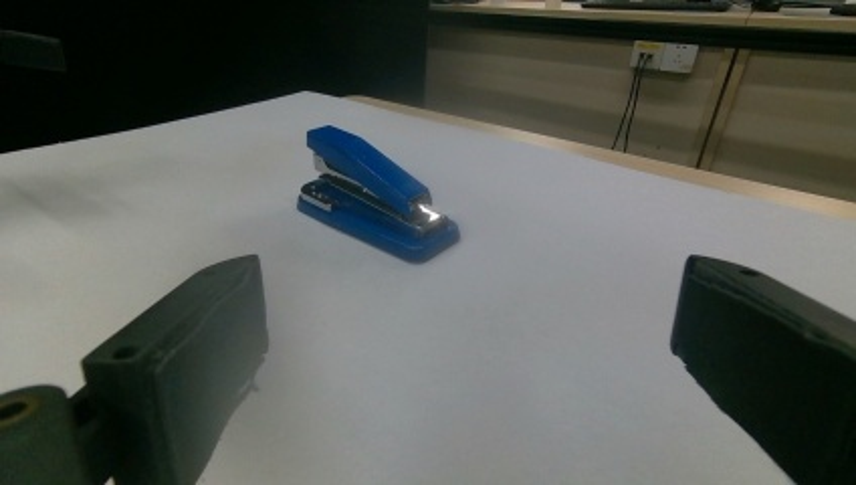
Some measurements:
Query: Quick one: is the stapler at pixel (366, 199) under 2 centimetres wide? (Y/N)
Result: N
